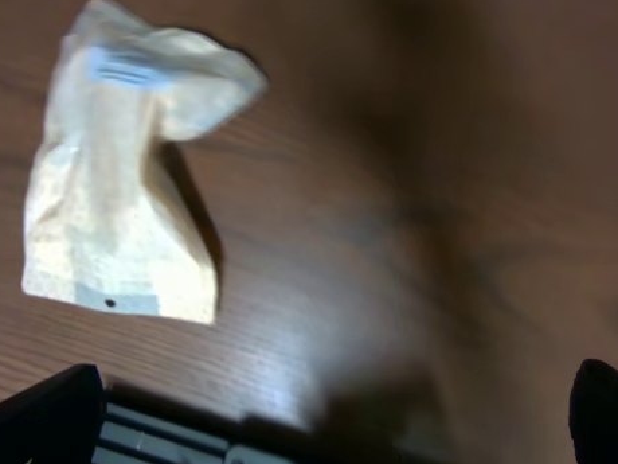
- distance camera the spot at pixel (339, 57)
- 32.3 centimeters from the camera.
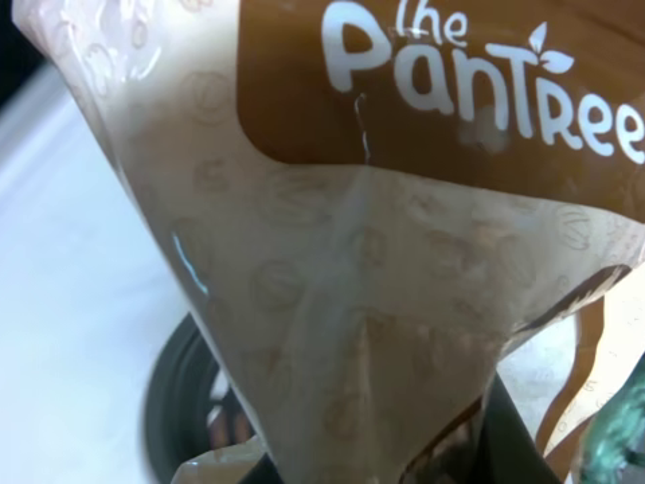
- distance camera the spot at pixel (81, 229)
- 41.9 centimeters from the camera.
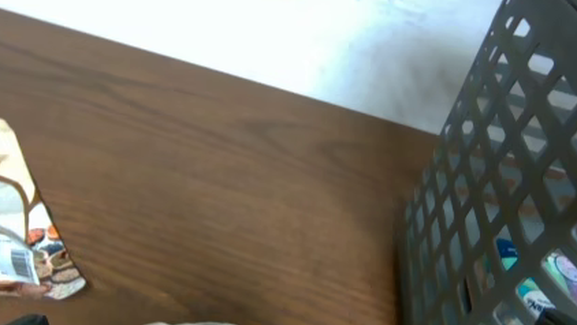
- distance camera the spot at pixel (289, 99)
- 60.4 centimeters from the camera.
